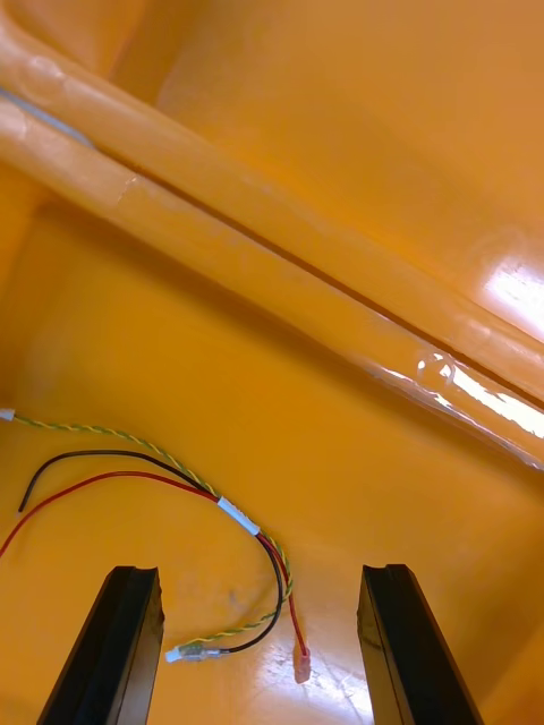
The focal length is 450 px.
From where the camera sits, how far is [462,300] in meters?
0.134

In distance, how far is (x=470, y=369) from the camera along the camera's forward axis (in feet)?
0.443

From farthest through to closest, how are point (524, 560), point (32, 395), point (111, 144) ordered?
point (524, 560), point (32, 395), point (111, 144)

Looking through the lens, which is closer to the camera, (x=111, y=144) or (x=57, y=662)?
(x=111, y=144)

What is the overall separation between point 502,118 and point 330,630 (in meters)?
0.247

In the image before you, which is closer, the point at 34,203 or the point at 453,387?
the point at 453,387

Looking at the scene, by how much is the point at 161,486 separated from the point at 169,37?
0.188 meters

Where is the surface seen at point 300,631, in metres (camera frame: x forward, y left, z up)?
(0.220, -0.019, -0.134)

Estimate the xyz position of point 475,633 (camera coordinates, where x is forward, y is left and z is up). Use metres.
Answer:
(0.225, -0.108, -0.138)

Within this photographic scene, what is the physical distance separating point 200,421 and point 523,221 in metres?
0.165

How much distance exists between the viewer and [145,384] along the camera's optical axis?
0.197 meters

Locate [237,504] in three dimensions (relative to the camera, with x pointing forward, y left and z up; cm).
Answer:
(20.8, 1.2, -6.6)

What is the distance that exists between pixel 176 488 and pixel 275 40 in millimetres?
194

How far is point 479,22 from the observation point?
0.579 ft

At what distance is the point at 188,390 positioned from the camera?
0.651 ft

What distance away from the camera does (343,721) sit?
0.230 meters

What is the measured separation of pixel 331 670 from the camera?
0.738 ft

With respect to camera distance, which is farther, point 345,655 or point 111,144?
point 345,655

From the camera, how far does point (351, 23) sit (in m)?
0.175

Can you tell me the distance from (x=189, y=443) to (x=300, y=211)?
0.119 meters

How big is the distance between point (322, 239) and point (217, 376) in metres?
0.090

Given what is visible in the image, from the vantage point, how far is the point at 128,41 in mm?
173

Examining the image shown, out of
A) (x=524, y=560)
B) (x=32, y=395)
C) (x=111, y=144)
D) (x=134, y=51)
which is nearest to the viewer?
(x=111, y=144)
